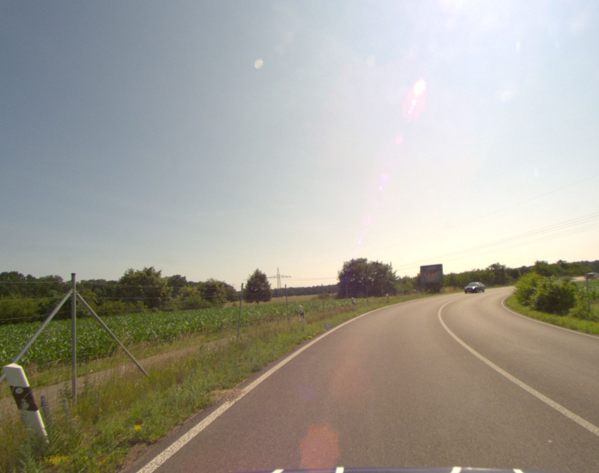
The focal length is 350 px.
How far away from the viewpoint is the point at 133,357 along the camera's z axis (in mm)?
13790

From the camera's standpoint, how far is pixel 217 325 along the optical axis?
2098 cm

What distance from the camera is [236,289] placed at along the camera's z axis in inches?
2874

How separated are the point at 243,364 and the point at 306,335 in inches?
166

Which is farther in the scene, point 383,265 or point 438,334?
point 383,265

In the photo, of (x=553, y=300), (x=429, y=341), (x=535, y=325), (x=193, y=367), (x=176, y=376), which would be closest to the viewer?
(x=176, y=376)

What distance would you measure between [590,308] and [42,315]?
5299 cm

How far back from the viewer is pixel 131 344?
14.9m

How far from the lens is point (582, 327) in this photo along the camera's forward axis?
11.4 meters

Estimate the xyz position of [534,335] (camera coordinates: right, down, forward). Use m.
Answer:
(8.08, 3.31, 10.66)

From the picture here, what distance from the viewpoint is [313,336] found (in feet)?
38.0

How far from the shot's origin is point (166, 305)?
52339mm

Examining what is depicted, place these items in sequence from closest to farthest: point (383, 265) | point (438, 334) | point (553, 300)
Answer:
point (438, 334), point (553, 300), point (383, 265)

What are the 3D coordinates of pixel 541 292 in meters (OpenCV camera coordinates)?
(13.37, 2.94, 17.38)

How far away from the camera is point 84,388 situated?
466 centimetres

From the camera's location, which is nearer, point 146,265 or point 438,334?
point 438,334

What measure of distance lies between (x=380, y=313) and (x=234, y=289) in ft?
183

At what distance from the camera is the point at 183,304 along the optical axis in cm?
5404

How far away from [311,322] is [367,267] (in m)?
61.8

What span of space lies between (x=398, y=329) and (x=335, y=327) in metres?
2.69

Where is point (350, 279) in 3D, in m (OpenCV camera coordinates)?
(11.02, 9.21, 72.49)

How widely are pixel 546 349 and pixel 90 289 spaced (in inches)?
2157
